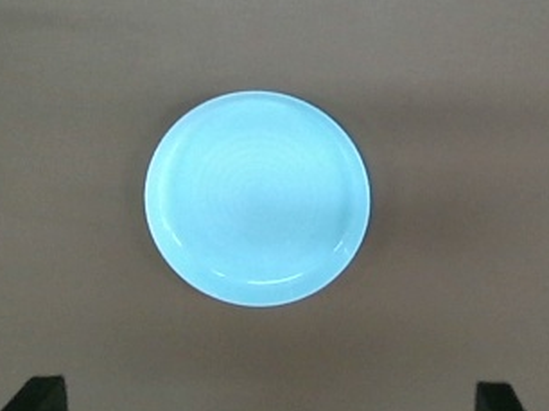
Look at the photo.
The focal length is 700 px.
### What's the actual width across the plate (m)? Leave out the unit.
0.186

